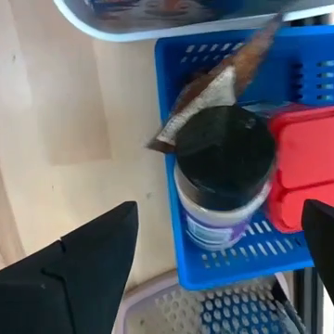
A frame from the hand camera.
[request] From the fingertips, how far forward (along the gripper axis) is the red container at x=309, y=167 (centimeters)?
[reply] In the pointing direction, the distance still to close between the jaws and the red container at x=309, y=167 is 5.1 cm.
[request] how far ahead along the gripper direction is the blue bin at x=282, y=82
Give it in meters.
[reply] Counting only the direction the gripper points, the blue bin at x=282, y=82 is ahead of the jaw tips by 0.136 m.
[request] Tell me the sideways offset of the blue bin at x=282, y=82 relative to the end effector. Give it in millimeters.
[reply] To line the gripper up with the blue bin at x=282, y=82, it needs to move 51 mm to the right.
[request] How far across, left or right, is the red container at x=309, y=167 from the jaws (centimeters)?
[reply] Compared with the fingertips, the red container at x=309, y=167 sits off to the side by 4.7 cm to the right.
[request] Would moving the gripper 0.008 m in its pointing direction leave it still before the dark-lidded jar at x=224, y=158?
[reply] yes
